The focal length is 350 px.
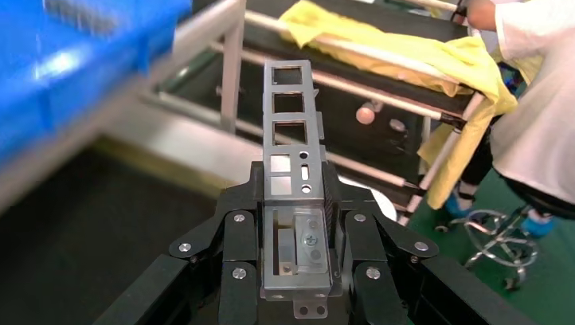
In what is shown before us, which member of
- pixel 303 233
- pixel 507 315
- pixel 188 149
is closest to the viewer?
pixel 507 315

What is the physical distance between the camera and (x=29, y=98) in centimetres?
22.7

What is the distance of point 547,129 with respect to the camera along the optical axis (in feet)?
3.535

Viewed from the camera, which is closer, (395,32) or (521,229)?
(395,32)

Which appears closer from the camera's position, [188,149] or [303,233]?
[303,233]

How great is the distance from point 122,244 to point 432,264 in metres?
0.429

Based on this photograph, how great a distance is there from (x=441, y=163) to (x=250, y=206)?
99.8cm

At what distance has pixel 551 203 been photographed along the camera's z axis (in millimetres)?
1195

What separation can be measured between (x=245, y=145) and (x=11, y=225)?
390 mm

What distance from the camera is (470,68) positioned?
0.935 meters

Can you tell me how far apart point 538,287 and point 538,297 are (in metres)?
0.052

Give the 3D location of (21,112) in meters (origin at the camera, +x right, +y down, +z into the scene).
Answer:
(-0.183, -0.034, 0.230)

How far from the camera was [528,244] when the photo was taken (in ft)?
5.048

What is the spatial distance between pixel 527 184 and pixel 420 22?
69.1 cm

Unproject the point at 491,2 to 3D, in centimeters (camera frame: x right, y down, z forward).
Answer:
(69.2, -54.3, 121.5)

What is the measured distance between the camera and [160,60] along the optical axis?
0.407 metres

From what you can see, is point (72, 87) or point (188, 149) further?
point (188, 149)

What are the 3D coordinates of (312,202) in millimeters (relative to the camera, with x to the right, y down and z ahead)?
(11, 18, 158)

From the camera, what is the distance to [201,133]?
674 millimetres

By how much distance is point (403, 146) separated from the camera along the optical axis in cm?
139.5

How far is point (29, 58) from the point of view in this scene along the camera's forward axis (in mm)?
334

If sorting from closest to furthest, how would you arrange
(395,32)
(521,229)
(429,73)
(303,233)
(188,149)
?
(303,233) < (188,149) < (429,73) < (395,32) < (521,229)

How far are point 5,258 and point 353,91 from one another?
2.860ft
